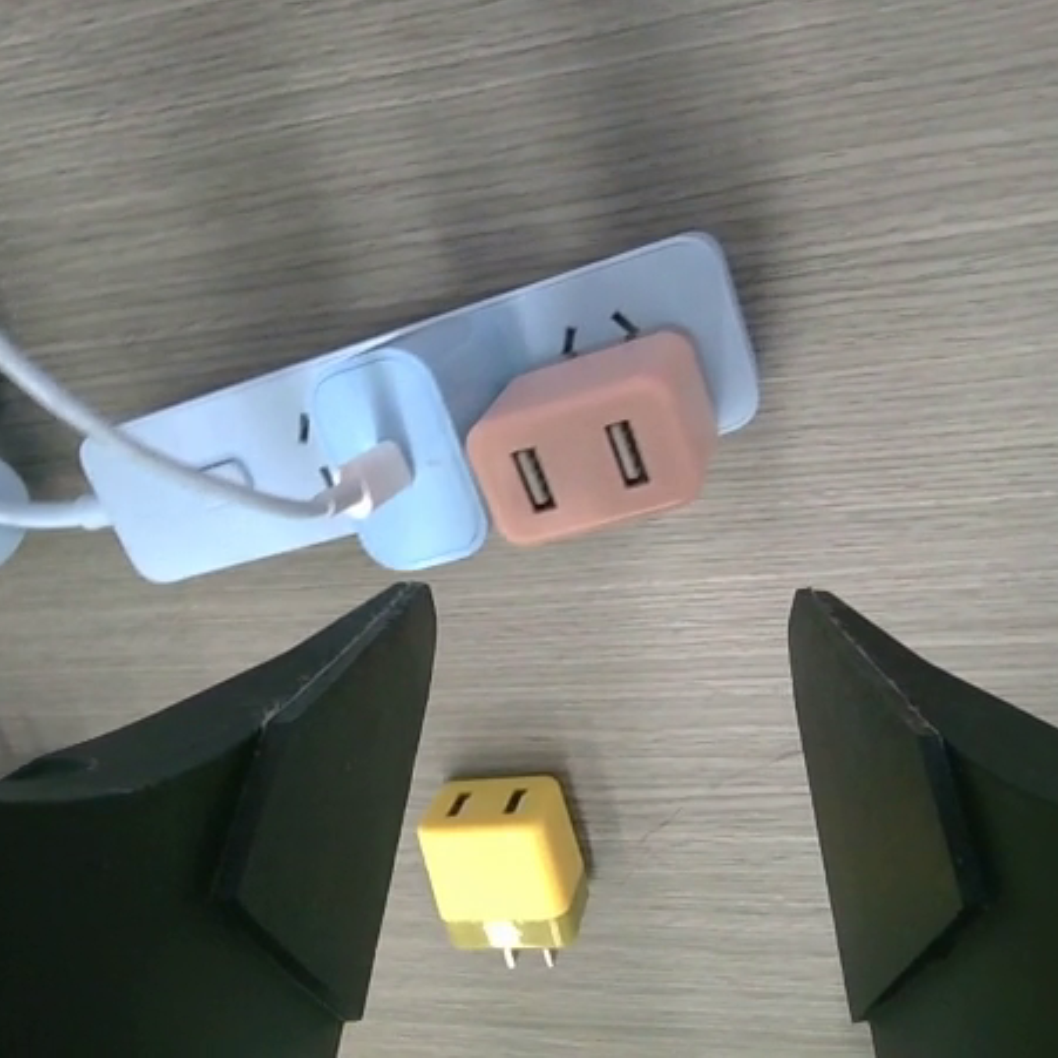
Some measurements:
Check whether the width of the yellow plug seen at (x=503, y=857) is under 0.024 meters. (Y/N)
N
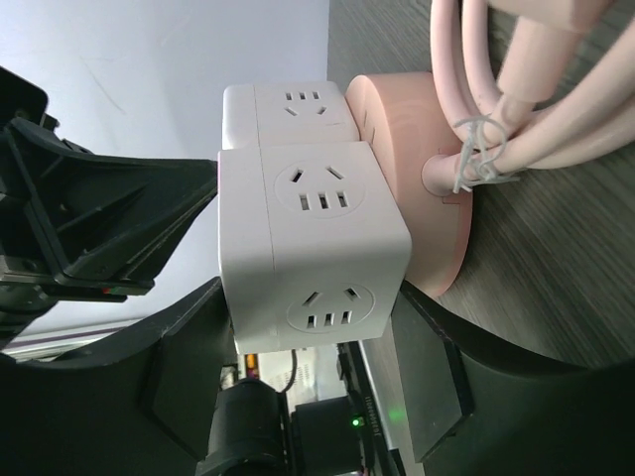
Check whether the width of the white plug cube seen at (x=314, y=237) is under 0.027 meters. (Y/N)
N
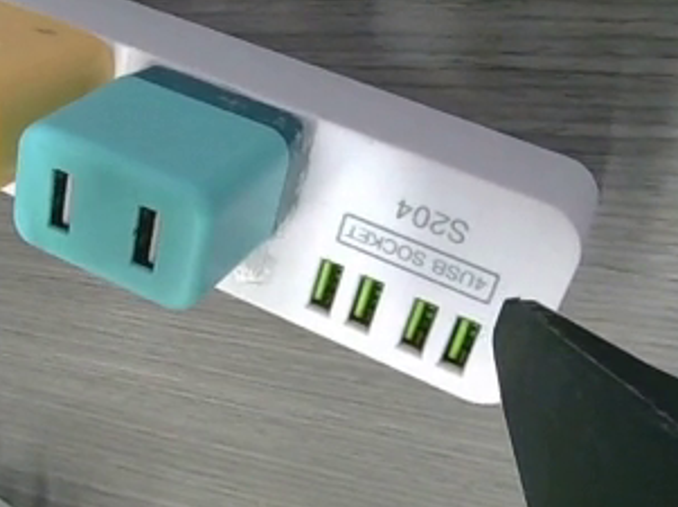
Check whether the width of the teal plug seen at (x=152, y=181) is under 0.04 meters. (Y/N)
N
